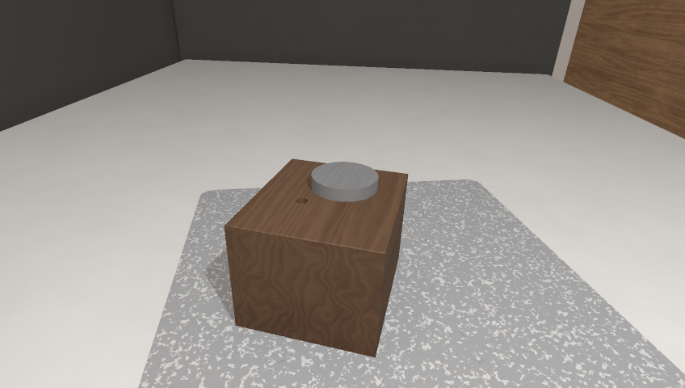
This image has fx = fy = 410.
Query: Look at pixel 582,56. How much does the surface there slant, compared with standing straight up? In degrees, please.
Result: 0°
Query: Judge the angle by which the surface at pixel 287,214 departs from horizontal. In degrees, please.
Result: 0°
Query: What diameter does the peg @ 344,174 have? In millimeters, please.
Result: 41 millimetres
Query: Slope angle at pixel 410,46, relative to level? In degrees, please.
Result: 90°
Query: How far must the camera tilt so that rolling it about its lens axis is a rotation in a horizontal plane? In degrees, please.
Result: 63°
